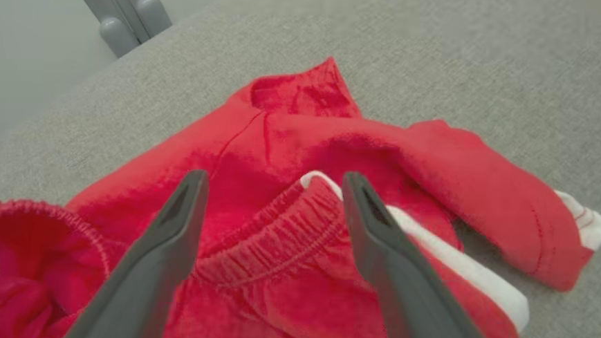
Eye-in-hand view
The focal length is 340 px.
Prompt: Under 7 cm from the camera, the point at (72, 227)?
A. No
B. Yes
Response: A.

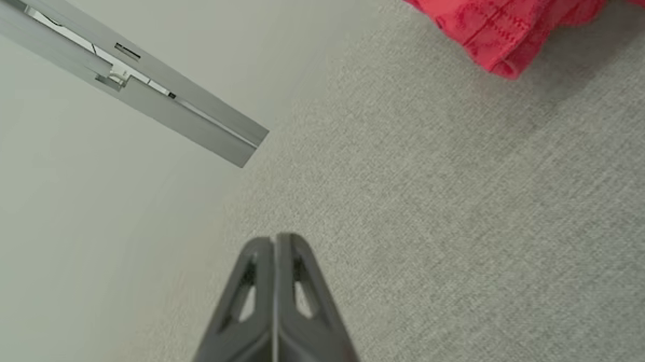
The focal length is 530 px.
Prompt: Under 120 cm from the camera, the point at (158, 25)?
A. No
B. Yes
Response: B.

